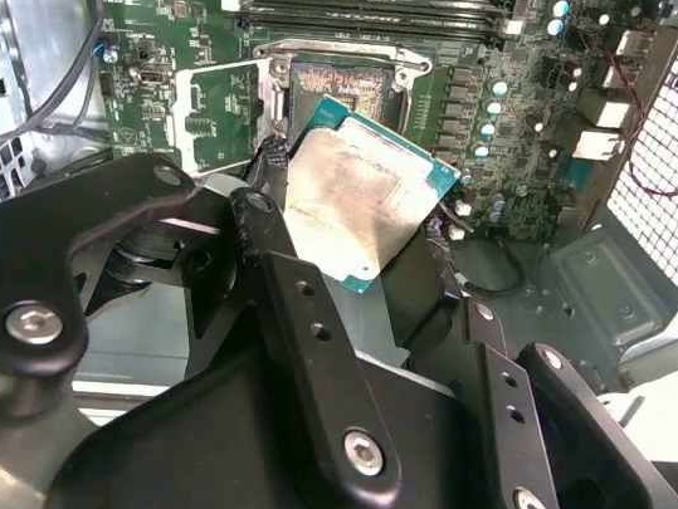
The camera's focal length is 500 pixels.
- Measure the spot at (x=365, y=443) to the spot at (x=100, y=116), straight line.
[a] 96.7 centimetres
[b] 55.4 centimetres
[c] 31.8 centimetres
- [c]
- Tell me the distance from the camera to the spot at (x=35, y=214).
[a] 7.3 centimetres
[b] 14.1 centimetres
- [a]
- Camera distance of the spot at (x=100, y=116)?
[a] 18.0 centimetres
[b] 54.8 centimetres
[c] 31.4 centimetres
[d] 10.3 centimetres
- [c]
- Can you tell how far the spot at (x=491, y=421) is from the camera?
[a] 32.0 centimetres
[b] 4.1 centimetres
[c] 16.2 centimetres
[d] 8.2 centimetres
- [d]
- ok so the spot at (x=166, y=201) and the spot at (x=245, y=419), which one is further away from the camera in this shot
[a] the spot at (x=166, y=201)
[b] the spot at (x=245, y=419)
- [a]
